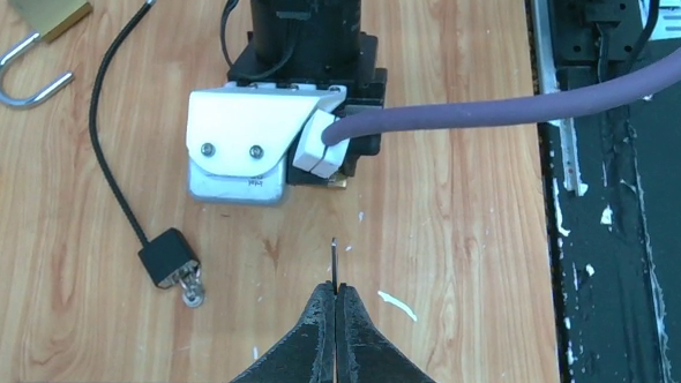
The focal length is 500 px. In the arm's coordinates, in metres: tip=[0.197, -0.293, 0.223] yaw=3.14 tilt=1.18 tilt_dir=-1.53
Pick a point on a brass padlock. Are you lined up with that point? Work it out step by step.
Brass padlock: pixel (49, 1)
Where the gripper would land if lowered vertically: (364, 348)
Gap right in the image ~ -0.266 m
Gap up in the image ~ 0.287 m
Image right, in the arm's axes = (cos(yaw), sin(yaw)) = (cos(3.14), sin(3.14)) = (-1.000, 0.002)
Image up, in the arm's axes = (-sin(yaw), cos(yaw)) = (-0.002, -1.000)
Move = gap right * image right + gap up * image up = -0.266 * (-1.000, 0.002) + 0.287 * (-0.002, -1.000) = (0.265, -0.288) m
Goal = tip + move = (0.197, -0.293) + (0.265, -0.288) = (0.462, -0.581) m
Length of the move = sqrt(0.265**2 + (-0.288)**2) = 0.391 m
Lined up (within 0.02 m)? 0.391 >= 0.02, so no
